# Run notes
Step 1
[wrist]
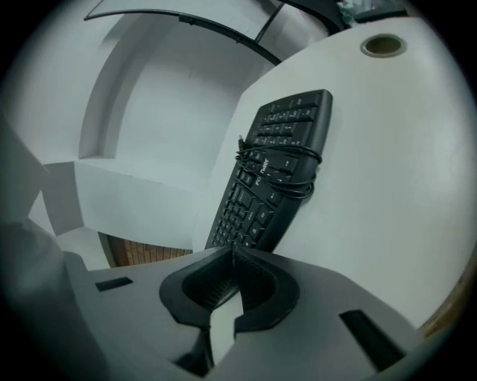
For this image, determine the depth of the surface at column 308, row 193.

approximately 11.1 centimeters

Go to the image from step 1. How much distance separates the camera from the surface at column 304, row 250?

approximately 10.5 centimeters

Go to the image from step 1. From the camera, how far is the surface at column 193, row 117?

approximately 52.6 centimeters

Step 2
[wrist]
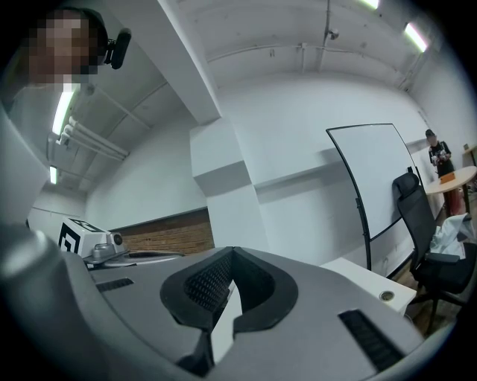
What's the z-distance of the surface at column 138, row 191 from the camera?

approximately 123.6 centimeters

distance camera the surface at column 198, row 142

approximately 87.6 centimeters

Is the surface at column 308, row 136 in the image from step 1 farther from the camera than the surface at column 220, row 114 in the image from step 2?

nope

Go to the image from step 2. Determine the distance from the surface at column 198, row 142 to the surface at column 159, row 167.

approximately 72.7 centimeters

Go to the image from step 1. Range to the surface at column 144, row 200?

approximately 43.4 centimeters

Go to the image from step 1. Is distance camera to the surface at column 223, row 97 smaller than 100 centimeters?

yep

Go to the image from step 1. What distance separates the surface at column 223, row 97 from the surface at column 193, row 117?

approximately 21.3 centimeters

